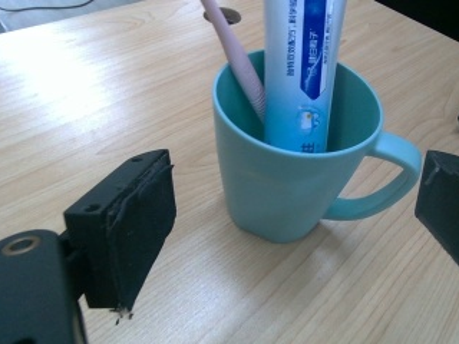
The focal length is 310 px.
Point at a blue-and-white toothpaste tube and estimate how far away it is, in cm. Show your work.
Pixel: (297, 70)
Edge pixels: (264, 76), (334, 76)
Size in the image = 334 − 264 = 70 px
Physical size ≈ 3.6 cm
Distance = focal length × physical size ÷ size in the image = 310 × 3.6 ÷ 70 = 15.9 cm
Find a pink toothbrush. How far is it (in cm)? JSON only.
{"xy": [234, 49], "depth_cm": 16.1}
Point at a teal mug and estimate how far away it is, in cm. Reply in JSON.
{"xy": [289, 178], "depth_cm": 14.8}
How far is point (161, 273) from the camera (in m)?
0.192
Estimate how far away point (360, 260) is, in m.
0.217
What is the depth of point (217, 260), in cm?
20.3
